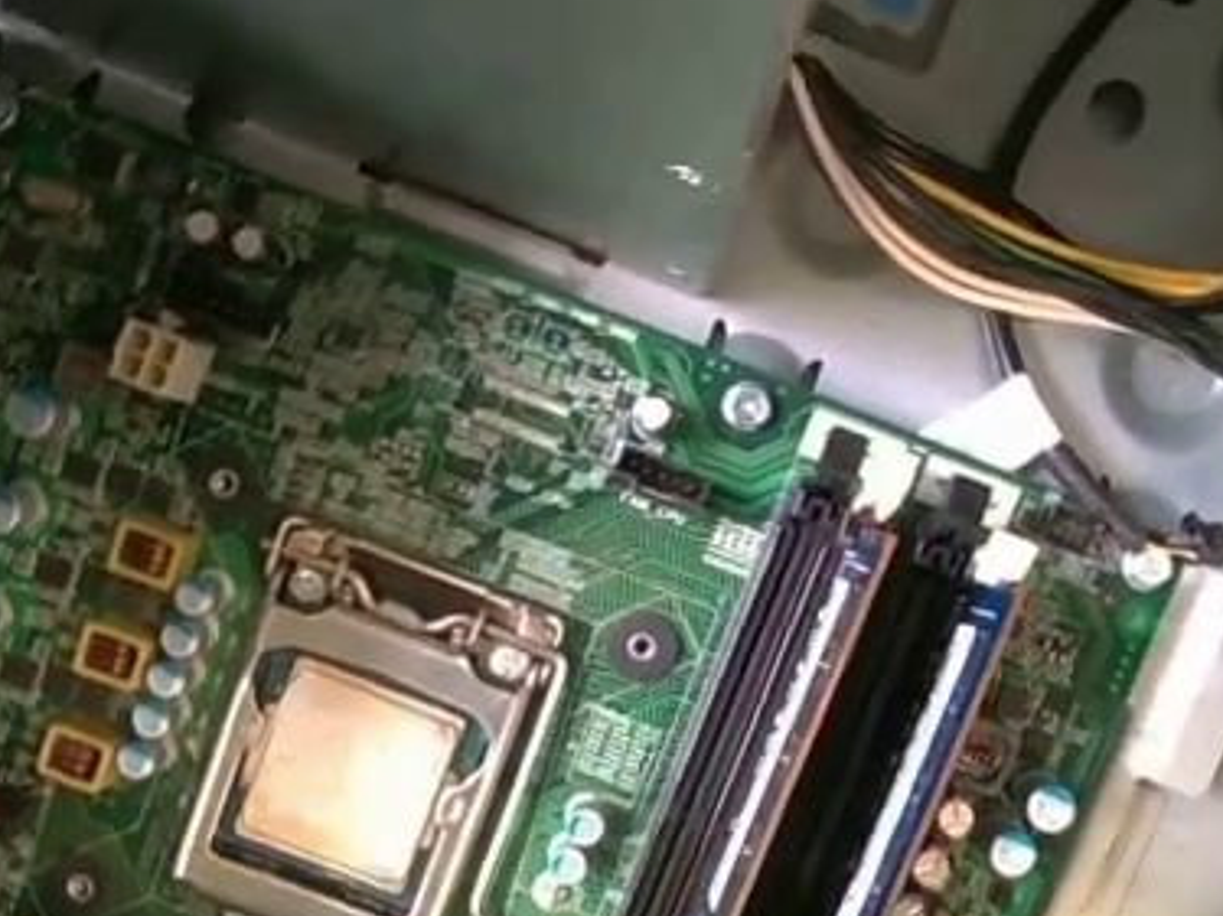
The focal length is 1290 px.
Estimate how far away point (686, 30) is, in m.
0.102
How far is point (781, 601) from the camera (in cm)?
21.0
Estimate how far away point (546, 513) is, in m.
0.215
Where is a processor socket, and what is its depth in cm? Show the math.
Pixel: (373, 770)
Edges: (236, 706), (516, 804)
Span in the image = sqrt((516 - 236)^2 + (804 - 706)^2) = 297 px
Actual span: about 4.9 cm
Distance = focal length * actual span / span in the image = 1290 * 4.9 / 297 = 21.3 cm
